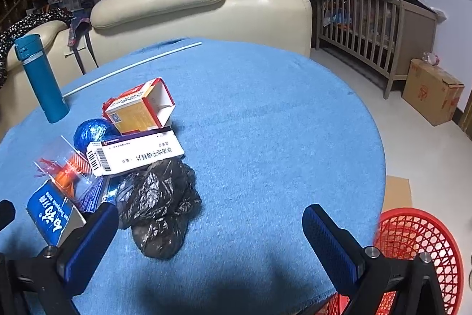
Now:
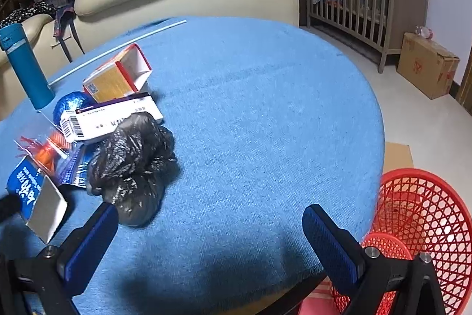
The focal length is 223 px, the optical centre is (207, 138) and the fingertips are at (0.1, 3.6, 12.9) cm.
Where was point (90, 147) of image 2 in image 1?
[114, 179]
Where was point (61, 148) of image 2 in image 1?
[81, 172]
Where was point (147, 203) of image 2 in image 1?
[175, 240]
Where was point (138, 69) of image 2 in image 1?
[161, 102]
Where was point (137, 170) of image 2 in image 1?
[168, 212]
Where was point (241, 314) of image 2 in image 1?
out of view
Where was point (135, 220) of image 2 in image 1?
[164, 255]
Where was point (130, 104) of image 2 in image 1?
[154, 138]
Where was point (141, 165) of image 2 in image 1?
[172, 207]
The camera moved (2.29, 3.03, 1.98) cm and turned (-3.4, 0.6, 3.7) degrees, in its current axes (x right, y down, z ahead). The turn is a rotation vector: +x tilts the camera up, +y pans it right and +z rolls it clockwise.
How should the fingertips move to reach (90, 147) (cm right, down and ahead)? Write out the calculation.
Same point in image 1: (114, 179)
Lens distortion: too large to triangulate
Depth by eye ≈ 22.7 cm
Right of the camera ≈ -13.4 cm
Down from the camera ≈ 1.1 cm
Offset = (right, down, depth) - fingertips = (-13.4, 1.1, 22.7) - (0.1, 3.6, 12.9) = (-13.5, -2.5, 9.8) cm
Between the fingers? no
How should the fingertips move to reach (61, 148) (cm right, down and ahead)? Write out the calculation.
Same point in image 1: (81, 172)
Lens distortion: too large to triangulate
Depth by eye ≈ 26.7 cm
Right of the camera ≈ -20.8 cm
Down from the camera ≈ 1.4 cm
Offset = (right, down, depth) - fingertips = (-20.8, 1.4, 26.7) - (0.1, 3.6, 12.9) = (-20.9, -2.2, 13.8) cm
Between the fingers? no
